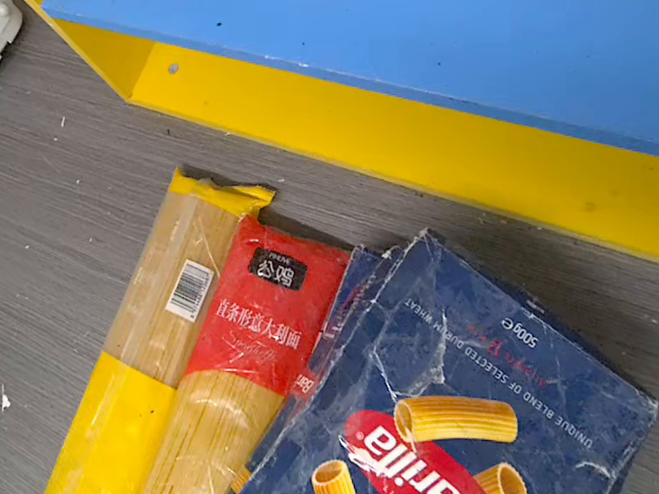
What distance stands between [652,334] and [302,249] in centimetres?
21.4

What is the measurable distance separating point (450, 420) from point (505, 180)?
168 millimetres

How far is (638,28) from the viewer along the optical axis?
0.944 feet

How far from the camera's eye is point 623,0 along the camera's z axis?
29.2 centimetres

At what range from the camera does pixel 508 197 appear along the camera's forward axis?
41.5cm

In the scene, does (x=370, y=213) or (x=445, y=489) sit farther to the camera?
(x=370, y=213)

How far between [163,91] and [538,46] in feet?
1.05

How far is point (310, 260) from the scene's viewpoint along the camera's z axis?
415mm

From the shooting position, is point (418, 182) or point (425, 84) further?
point (418, 182)

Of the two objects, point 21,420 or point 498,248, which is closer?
point 498,248

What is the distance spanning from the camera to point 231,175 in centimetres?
47.3

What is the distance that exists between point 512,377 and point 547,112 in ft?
0.41

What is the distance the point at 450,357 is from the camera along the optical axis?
0.33 meters

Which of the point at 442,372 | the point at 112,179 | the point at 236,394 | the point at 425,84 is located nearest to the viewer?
the point at 425,84

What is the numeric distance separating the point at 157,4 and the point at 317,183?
0.568 feet

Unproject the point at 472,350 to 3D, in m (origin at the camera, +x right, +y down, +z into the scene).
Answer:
(0.070, 0.050, 0.328)

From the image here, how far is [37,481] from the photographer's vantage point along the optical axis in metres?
0.44

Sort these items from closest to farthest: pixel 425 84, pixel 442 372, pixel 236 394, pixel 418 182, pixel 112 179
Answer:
pixel 425 84, pixel 442 372, pixel 236 394, pixel 418 182, pixel 112 179

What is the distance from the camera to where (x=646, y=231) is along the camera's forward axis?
1.289 ft

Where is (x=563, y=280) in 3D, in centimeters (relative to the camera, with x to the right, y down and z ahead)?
(14.2, 1.9, 40.5)

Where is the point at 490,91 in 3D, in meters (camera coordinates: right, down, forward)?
(0.074, -0.070, 0.295)

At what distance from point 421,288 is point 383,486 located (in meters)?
0.10

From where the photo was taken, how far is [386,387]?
1.049 feet
